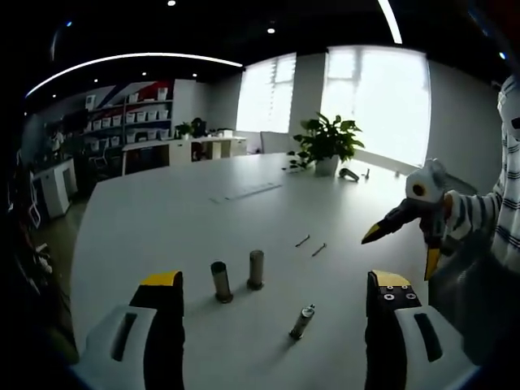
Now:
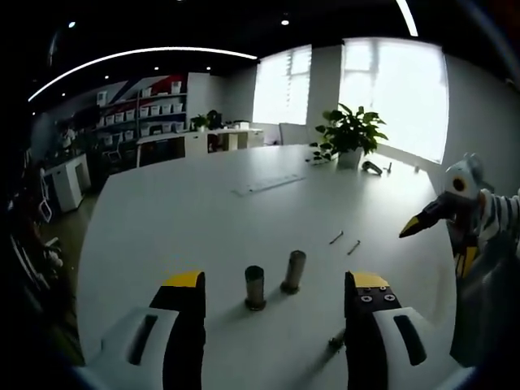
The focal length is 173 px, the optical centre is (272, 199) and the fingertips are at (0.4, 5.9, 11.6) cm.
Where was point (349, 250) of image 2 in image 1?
[314, 252]
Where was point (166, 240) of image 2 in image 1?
[150, 245]
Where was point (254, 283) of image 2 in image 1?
[219, 276]
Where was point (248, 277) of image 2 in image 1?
[213, 271]
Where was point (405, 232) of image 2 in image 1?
[367, 239]
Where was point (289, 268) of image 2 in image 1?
[251, 266]
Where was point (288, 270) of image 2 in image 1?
[250, 268]
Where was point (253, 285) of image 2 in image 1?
[218, 278]
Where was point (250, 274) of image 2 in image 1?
[215, 268]
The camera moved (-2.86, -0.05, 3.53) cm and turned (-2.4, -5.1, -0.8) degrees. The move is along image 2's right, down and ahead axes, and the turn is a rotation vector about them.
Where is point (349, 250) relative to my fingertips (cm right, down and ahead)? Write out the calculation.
Same point in image 1: (314, 252)
Lens distortion: too large to triangulate
Estimated depth ≈ 28.7 cm
Right of the camera ≈ 14.3 cm
Down from the camera ≈ 9.5 cm
From the fingertips = (right, down, depth) - fingertips = (14.3, 9.5, 28.7) - (0.4, 5.9, 11.6) = (13.9, 3.6, 17.1) cm
Between the fingers? no
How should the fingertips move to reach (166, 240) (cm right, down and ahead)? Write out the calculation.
Same point in image 1: (150, 245)
Lens distortion: too large to triangulate
Estimated depth ≈ 26.8 cm
Right of the camera ≈ -19.6 cm
Down from the camera ≈ 7.7 cm
From the fingertips = (right, down, depth) - fingertips = (-19.6, 7.7, 26.8) - (0.4, 5.9, 11.6) = (-20.0, 1.8, 15.2) cm
Between the fingers? no
